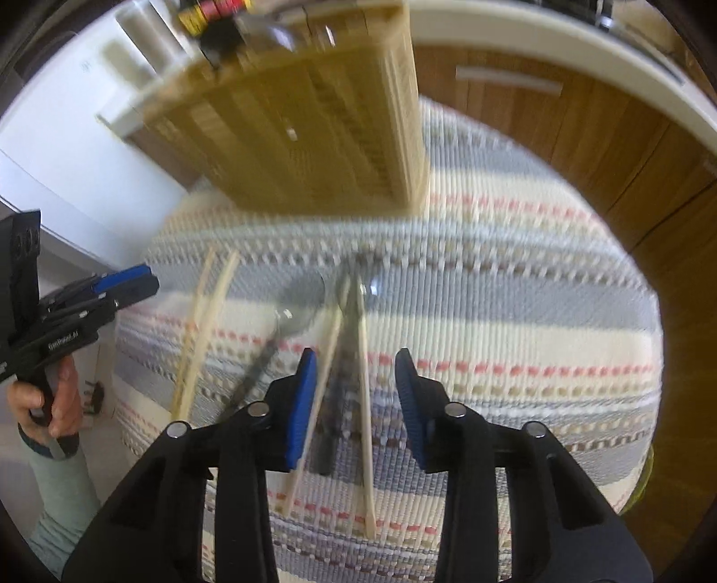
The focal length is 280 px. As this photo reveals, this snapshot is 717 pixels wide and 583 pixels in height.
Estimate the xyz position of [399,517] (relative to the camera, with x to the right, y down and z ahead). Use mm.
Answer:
(30, 158, 145)

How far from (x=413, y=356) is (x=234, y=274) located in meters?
0.169

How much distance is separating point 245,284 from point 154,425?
0.627ft

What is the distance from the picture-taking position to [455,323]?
17.8 cm

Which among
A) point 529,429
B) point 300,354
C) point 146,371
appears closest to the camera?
point 529,429

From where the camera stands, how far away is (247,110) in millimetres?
114

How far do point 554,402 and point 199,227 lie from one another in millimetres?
367

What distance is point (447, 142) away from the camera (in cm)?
22.0

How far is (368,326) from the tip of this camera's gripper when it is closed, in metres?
0.064

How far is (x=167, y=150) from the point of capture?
16.49 inches

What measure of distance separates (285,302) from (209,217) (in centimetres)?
14.8

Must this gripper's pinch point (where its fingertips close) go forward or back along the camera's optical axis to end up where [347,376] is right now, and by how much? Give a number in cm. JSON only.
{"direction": "forward", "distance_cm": 5.6}

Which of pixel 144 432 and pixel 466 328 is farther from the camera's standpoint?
pixel 144 432

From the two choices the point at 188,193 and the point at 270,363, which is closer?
the point at 270,363

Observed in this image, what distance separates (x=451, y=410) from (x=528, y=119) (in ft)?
1.303

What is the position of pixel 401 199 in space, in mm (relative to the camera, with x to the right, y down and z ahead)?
(31, -66, 187)

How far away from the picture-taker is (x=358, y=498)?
155 millimetres

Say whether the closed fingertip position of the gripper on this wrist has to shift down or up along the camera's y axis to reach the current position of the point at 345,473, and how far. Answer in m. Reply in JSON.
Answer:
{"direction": "down", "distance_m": 0.091}

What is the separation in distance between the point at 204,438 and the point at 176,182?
27.46 inches

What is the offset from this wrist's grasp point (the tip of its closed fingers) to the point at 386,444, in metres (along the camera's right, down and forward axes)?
(0.019, 0.066, 0.036)

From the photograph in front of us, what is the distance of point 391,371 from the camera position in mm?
179

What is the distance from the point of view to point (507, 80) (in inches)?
8.73

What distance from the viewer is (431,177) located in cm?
21.4

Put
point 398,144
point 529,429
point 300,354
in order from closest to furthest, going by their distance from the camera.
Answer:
point 529,429, point 398,144, point 300,354

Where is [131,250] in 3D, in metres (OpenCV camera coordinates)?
(-0.498, -0.092, 0.455)

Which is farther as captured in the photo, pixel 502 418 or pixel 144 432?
pixel 144 432

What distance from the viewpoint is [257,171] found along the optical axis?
17.5 cm
